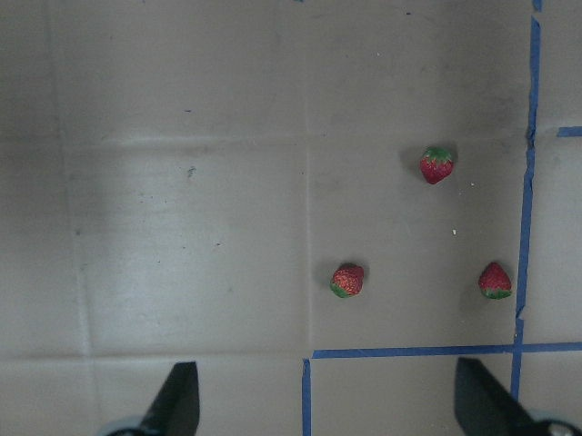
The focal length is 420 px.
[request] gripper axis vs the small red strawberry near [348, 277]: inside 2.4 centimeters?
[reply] No.
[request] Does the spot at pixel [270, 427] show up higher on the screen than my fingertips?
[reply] No.
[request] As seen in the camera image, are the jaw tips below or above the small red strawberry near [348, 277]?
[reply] Below.
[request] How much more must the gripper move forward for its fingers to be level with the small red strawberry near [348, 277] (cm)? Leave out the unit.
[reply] 25.2
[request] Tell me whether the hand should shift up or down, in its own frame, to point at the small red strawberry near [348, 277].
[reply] down
